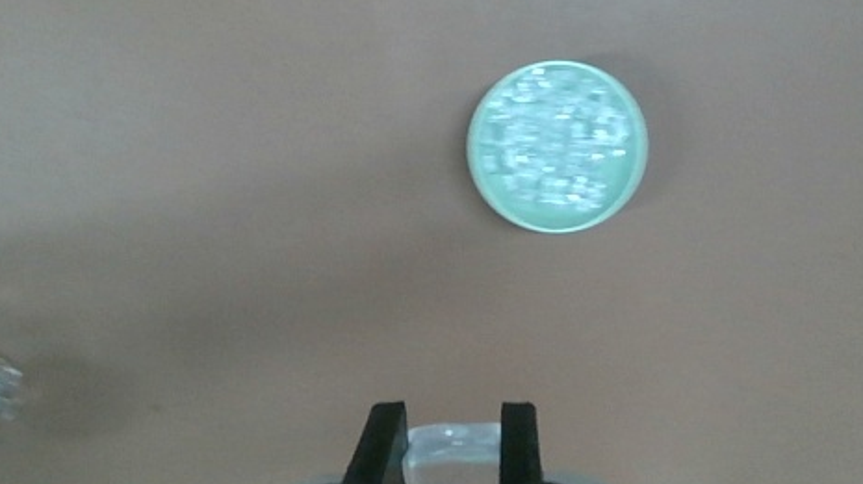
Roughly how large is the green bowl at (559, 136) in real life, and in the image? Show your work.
Actual size ≈ 13.8 cm
Edge pixels: (468, 147), (646, 147)
Size in the image = 646 - 468 = 178 px
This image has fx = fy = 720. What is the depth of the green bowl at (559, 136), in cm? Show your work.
Depth = focal length × actual size / size in the image = 720 × 13.8 / 178 = 55.8 cm
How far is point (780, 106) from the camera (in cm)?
59.8
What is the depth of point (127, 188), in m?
0.620
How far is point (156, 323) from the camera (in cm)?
64.3
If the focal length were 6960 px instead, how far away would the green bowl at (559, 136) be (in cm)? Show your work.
Depth = focal length × actual size / size in the image = 6960 × 13.8 / 178 = 539.6 cm
